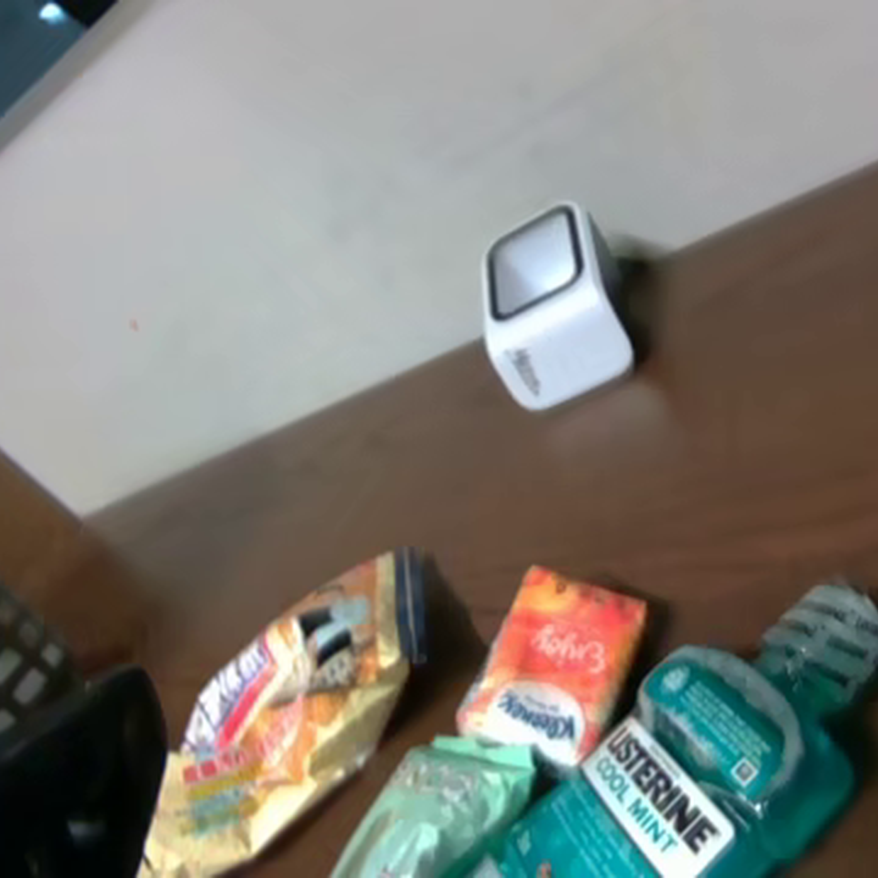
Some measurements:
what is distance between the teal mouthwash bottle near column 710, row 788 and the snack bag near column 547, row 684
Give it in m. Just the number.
0.082
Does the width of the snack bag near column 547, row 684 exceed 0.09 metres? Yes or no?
no
